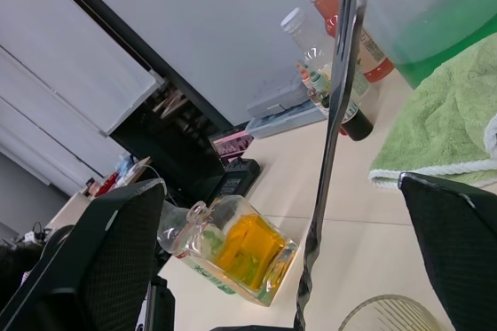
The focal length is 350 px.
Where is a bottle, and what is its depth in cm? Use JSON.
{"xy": [224, 238], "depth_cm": 41.2}
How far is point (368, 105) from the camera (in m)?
0.582
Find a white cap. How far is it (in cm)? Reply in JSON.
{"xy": [295, 18], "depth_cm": 53.2}
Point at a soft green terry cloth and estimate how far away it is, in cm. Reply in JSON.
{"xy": [463, 130], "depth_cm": 34.2}
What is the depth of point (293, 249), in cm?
46.4
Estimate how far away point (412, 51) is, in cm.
45.8
